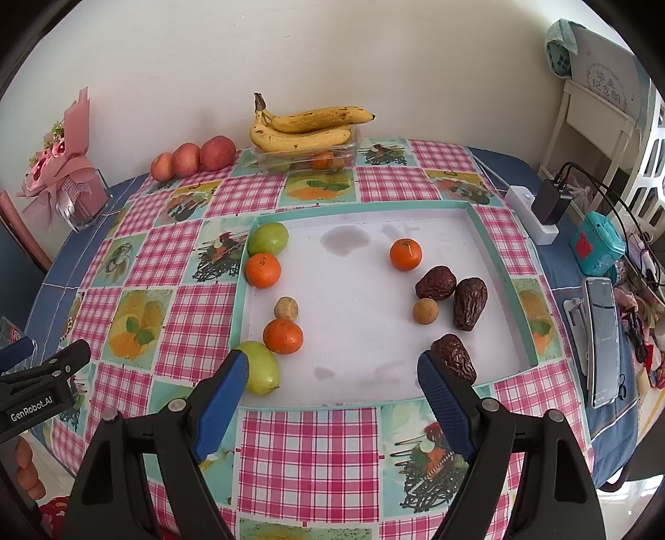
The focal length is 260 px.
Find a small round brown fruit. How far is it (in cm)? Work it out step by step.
Position in the image: (425, 311)
Edges: (425, 298), (425, 325)
Size in pixels = 325 − 298 = 27 px
True size ≈ 2.6 cm
Depth = focal length × true size ÷ size in pixels = 260 × 2.6 ÷ 27 = 25.0 cm
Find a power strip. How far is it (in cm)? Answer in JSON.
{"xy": [536, 216], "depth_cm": 29.3}
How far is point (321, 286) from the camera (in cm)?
27.6
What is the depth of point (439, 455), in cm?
17.3
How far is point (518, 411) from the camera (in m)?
0.18
